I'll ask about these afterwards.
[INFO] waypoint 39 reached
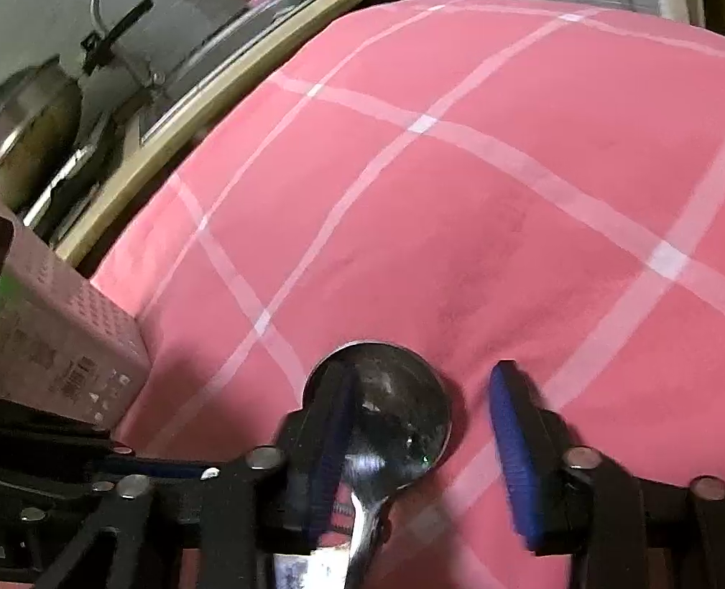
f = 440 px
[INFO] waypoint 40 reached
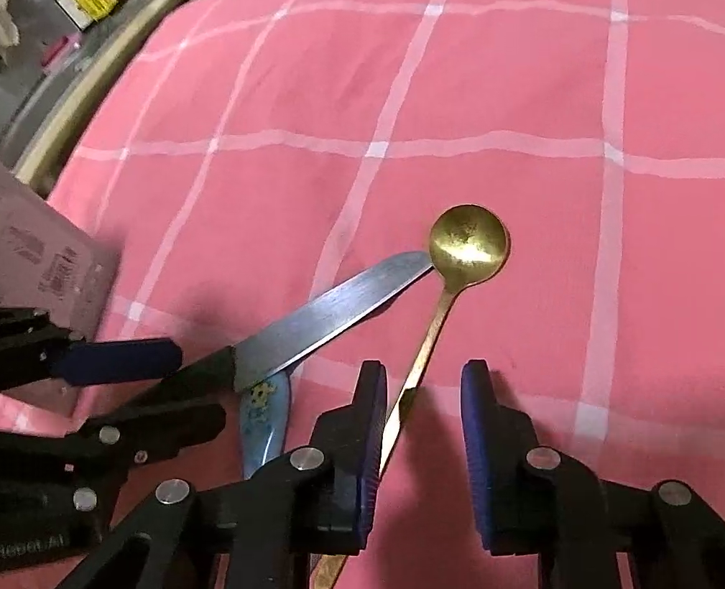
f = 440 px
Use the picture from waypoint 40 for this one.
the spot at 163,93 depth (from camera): 276 mm
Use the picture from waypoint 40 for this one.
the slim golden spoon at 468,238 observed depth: 137 mm
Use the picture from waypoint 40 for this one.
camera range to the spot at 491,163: 148 mm
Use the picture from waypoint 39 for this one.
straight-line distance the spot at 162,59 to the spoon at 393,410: 1015 mm
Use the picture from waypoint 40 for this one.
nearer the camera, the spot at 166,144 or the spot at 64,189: The spot at 166,144
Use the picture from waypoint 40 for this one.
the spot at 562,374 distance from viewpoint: 109 mm
